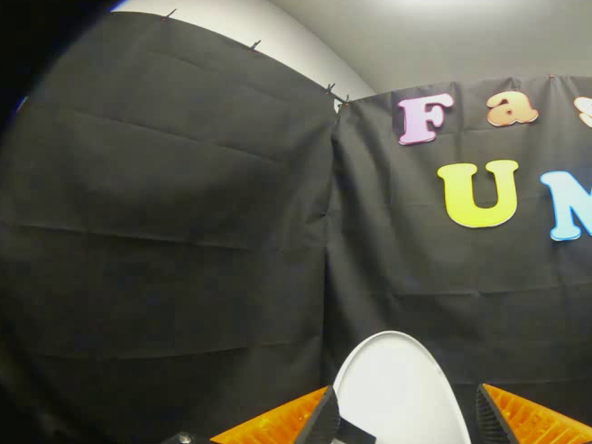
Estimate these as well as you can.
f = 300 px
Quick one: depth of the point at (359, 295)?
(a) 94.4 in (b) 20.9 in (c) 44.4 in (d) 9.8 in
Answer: c
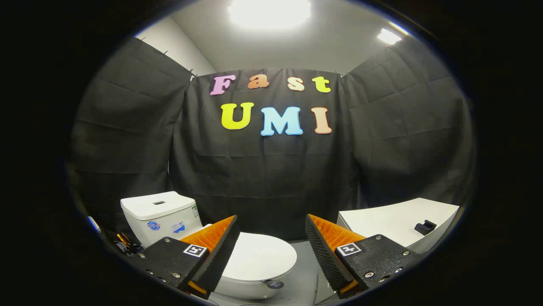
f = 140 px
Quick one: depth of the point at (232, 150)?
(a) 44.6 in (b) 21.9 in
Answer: a
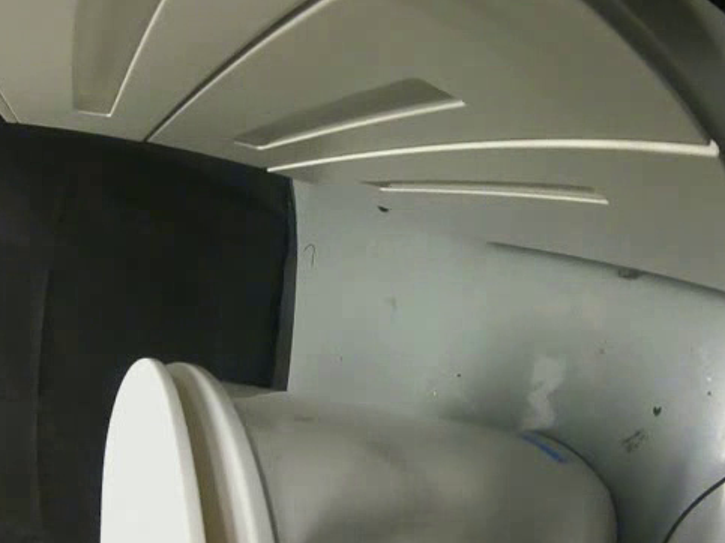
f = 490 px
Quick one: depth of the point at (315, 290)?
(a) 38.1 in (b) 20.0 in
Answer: a
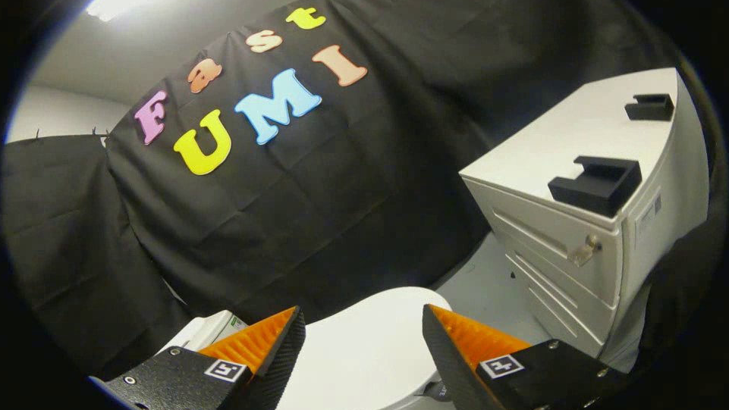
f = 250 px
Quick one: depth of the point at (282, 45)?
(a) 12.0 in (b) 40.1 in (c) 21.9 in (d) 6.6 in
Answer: b
